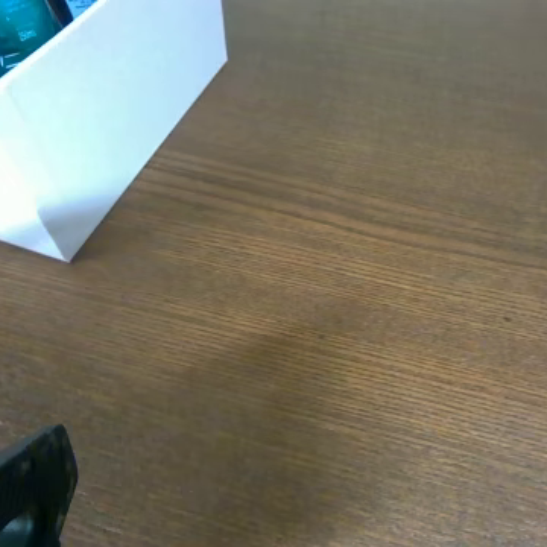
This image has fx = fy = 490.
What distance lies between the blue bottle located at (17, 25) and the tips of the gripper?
~28.8 centimetres
